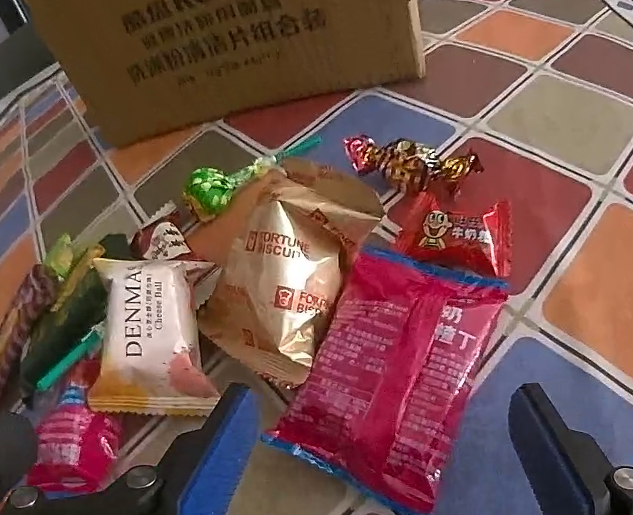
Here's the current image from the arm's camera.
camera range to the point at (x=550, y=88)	20.6cm
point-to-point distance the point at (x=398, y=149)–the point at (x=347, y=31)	8.9cm
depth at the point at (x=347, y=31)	21.6cm
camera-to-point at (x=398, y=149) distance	17.7cm
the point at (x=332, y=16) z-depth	20.9cm
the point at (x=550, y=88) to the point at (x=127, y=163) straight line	27.8cm
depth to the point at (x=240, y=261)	14.9cm
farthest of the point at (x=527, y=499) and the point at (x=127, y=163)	the point at (x=127, y=163)
